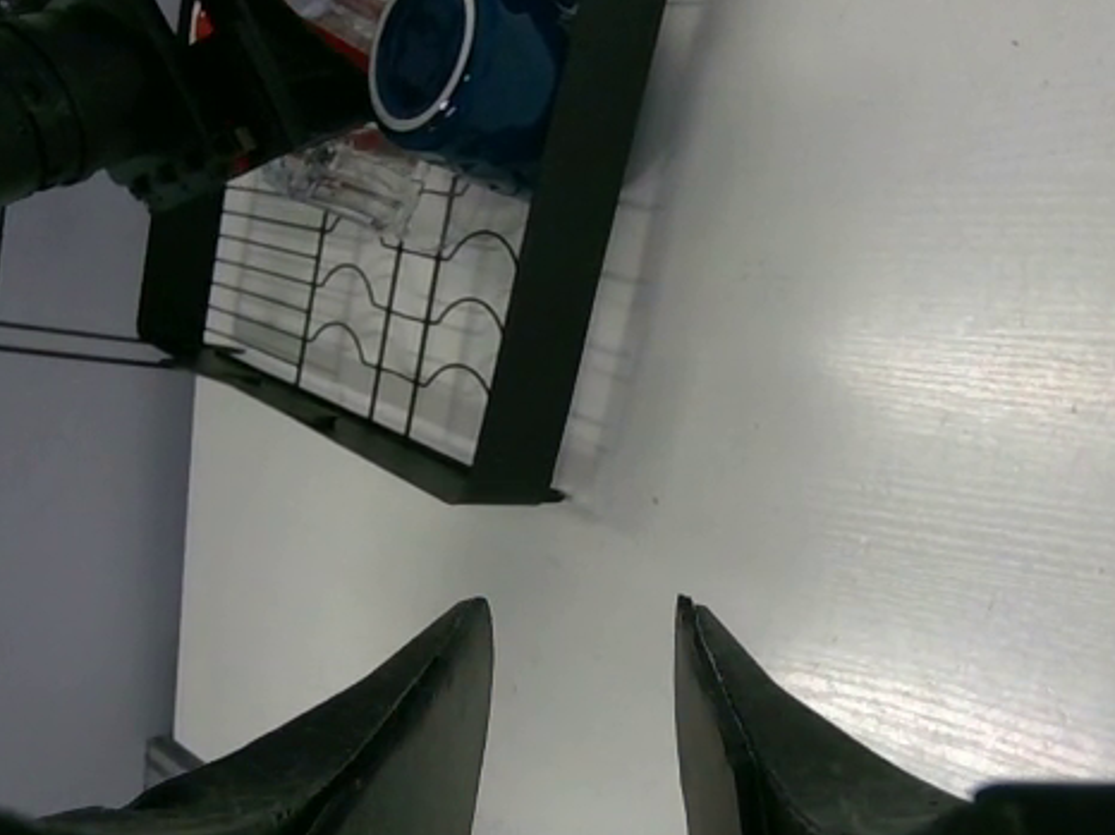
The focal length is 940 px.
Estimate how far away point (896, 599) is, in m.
0.365
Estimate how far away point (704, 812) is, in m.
0.105
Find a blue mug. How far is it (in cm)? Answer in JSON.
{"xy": [467, 56], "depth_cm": 36.5}
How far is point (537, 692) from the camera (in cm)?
50.0
